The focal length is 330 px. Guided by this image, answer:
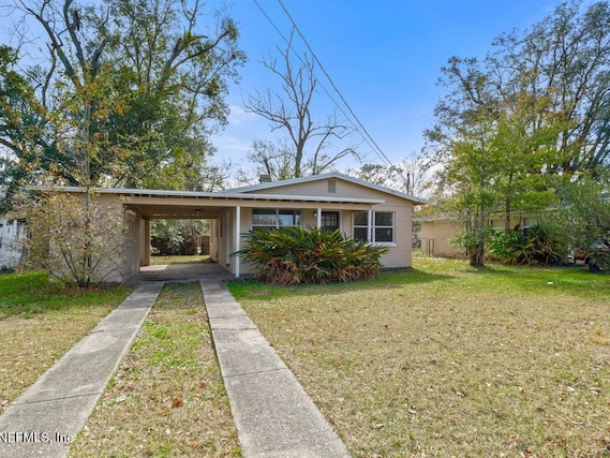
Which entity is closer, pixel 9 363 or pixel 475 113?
pixel 9 363

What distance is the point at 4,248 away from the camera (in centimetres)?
1117

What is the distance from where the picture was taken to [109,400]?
2.70 m

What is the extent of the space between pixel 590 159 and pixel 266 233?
18.6 meters

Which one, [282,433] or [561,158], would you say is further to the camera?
[561,158]

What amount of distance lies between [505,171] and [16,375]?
14890mm

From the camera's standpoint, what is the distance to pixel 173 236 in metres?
19.4

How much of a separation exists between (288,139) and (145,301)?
20.4 meters

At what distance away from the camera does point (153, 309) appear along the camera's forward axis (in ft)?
19.9

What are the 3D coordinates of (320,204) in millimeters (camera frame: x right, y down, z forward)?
(481, -809, 10675)

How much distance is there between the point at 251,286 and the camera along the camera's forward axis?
27.7 ft

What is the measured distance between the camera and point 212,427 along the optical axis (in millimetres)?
2333

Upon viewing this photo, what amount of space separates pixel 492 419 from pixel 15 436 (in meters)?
3.37

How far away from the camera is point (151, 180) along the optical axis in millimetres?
15310

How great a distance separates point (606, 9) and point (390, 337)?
69.6 ft

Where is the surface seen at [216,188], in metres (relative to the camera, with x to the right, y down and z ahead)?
(-7.43, -3.39, 26.87)

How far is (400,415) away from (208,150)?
65.3ft

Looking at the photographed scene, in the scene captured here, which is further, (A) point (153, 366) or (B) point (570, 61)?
(B) point (570, 61)

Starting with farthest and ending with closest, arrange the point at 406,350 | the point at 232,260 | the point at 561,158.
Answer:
the point at 561,158
the point at 232,260
the point at 406,350

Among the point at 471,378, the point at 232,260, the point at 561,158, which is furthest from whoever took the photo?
the point at 561,158

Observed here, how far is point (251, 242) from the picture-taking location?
9482mm

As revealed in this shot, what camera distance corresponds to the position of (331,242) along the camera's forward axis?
946 centimetres

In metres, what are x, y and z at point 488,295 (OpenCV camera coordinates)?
(4.13, 1.50, 7.47)
